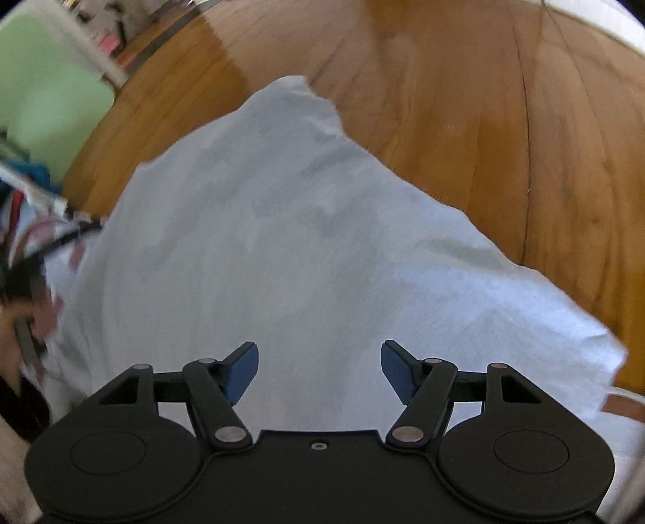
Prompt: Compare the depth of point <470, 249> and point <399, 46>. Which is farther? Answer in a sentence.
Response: The more distant is point <399, 46>.

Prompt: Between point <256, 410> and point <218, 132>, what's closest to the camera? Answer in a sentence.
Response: Point <256, 410> is closest.

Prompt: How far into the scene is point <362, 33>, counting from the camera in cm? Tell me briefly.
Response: Roughly 48.7cm.

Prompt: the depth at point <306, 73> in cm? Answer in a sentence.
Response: Its depth is about 47.3cm.

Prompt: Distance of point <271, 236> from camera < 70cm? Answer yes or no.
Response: Yes

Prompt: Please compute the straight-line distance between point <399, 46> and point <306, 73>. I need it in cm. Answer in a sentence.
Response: They're about 19.1cm apart.

